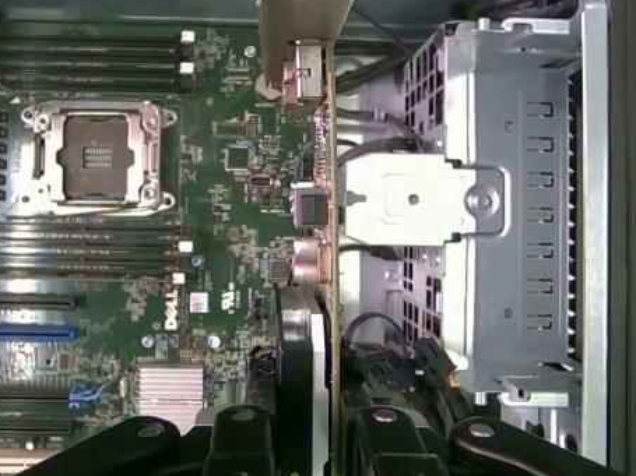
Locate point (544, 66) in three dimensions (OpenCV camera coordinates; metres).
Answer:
(0.117, -0.090, 0.289)

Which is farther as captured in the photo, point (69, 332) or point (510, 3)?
point (69, 332)

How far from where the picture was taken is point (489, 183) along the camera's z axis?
0.972 ft

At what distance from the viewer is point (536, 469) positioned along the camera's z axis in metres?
0.09

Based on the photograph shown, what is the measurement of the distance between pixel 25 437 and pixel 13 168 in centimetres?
17.7

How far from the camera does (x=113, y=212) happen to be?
1.156ft

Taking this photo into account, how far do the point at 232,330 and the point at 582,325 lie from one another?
8.28 inches

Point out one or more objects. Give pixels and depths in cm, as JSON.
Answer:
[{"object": "gpu", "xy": [316, 330], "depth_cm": 13.4}, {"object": "drive cage", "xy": [519, 147], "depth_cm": 29.8}]

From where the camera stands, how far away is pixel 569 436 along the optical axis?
0.26 metres

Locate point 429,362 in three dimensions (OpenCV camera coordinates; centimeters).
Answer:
(5.6, 6.2, 28.6)

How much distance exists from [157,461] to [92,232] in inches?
11.26

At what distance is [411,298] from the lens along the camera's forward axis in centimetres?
36.2

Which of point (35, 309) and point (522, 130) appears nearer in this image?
point (522, 130)

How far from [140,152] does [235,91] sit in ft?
0.25

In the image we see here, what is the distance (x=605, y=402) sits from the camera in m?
0.24

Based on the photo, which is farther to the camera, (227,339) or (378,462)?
(227,339)

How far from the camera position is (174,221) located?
358 millimetres

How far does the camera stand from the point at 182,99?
1.171 ft
